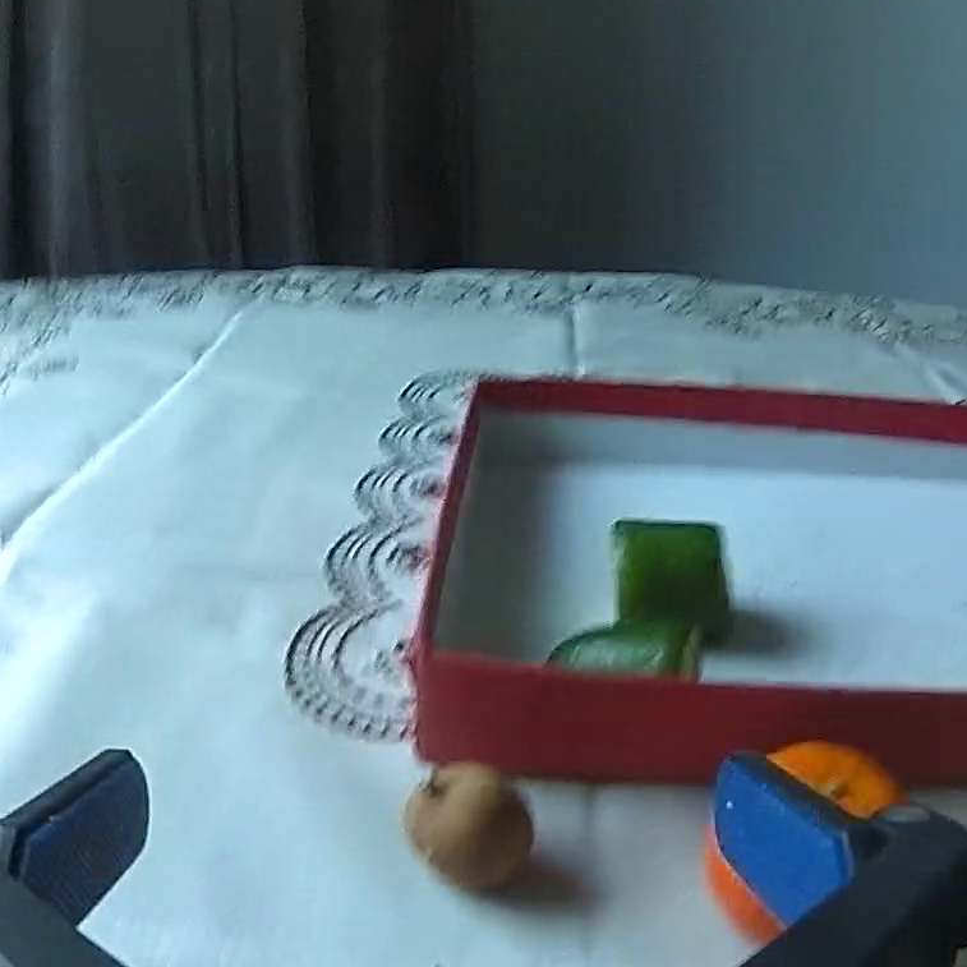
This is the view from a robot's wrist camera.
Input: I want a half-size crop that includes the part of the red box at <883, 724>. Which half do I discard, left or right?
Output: Left.
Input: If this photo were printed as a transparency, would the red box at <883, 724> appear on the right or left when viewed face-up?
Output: Right.
